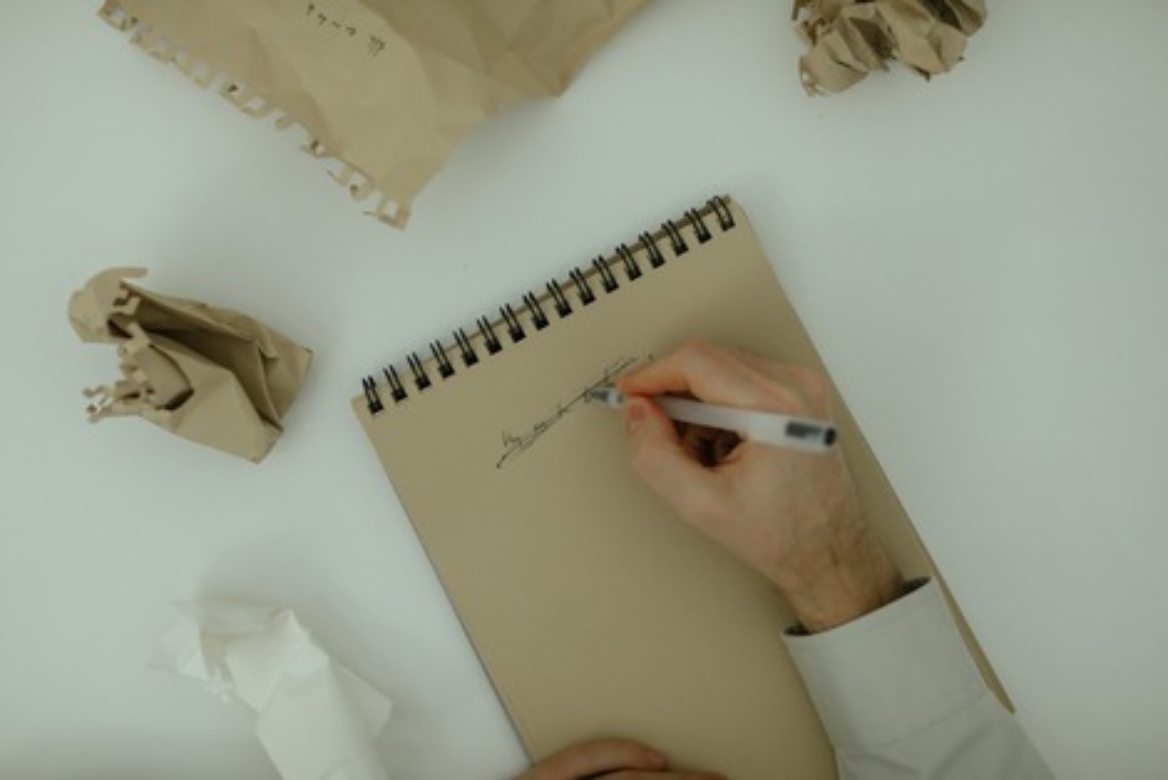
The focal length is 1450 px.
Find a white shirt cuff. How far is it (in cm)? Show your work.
Position in the image: (888, 671)
Edges: (811, 696), (965, 647)
Apparent size = sqrt((965 - 811)^2 + (696 - 647)^2) = 162 px
Physical size ≈ 8.3 cm
Distance = focal length * physical size / apparent size = 1450 * 8.3 / 162 = 74.3 cm
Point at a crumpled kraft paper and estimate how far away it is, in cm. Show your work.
Position in the image: (190, 366)
Edges: (70, 306), (287, 411)
Apparent size = sqrt((287 - 70)^2 + (411 - 306)^2) = 241 px
Physical size ≈ 12.1 cm
Distance = focal length * physical size / apparent size = 1450 * 12.1 / 241 = 72.8 cm
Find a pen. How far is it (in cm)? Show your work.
Position in the image: (736, 421)
Edges: (590, 391), (833, 440)
Apparent size = sqrt((833 - 590)^2 + (440 - 391)^2) = 248 px
Physical size ≈ 12.0 cm
Distance = focal length * physical size / apparent size = 1450 * 12.0 / 248 = 70.2 cm
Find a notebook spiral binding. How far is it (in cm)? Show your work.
Position in the image: (545, 306)
Edges: (366, 401), (729, 207)
Apparent size = sqrt((729 - 366)^2 + (401 - 207)^2) = 412 px
Physical size ≈ 22.3 cm
Distance = focal length * physical size / apparent size = 1450 * 22.3 / 412 = 78.5 cm
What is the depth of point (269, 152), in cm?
78.2
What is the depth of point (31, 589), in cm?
75.8
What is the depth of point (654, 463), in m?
0.729
